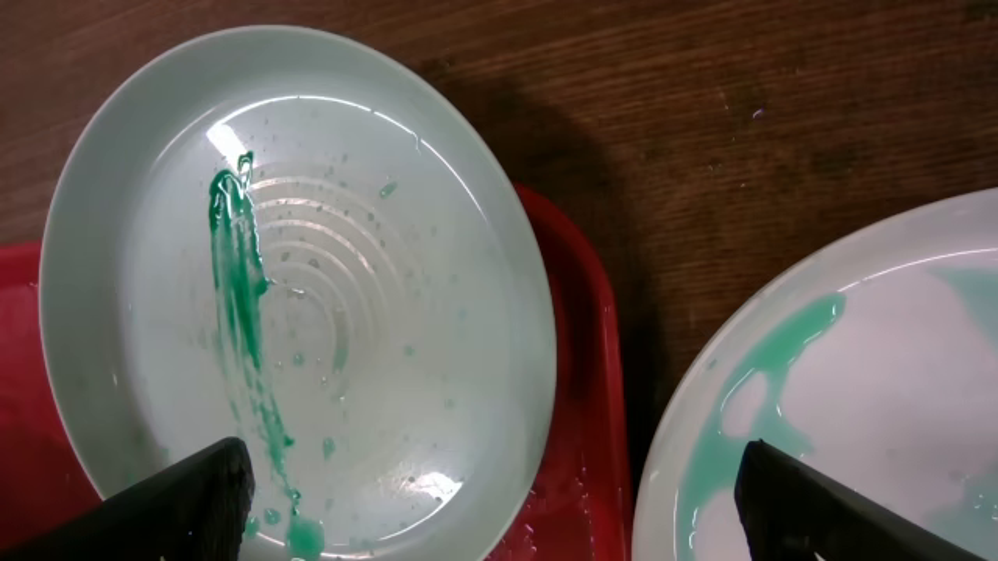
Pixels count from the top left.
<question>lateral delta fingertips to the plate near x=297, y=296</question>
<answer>left: 0.066 meters</answer>
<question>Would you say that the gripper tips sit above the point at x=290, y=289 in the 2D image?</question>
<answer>no</answer>
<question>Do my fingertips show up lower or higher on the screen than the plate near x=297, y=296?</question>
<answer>lower</answer>
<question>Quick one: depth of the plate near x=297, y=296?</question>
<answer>0.167 meters</answer>
